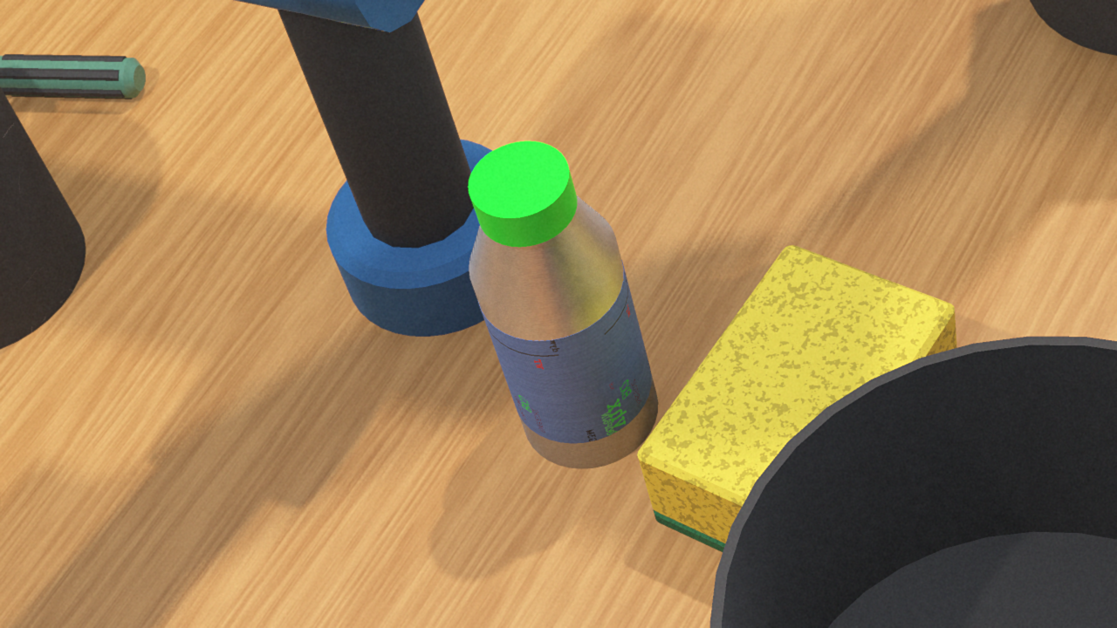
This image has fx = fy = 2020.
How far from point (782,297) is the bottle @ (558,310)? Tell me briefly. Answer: Straight line: 83 millimetres.
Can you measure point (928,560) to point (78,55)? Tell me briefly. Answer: About 409 millimetres.
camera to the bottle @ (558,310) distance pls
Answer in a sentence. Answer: That's 600 millimetres.
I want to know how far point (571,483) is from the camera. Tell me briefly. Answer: 661 millimetres or so.
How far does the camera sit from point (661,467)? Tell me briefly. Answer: 614 millimetres from the camera.
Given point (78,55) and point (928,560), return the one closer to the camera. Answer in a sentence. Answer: The nearer one is point (928,560).
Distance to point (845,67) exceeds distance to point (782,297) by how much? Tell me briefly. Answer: Around 111 millimetres, I think.
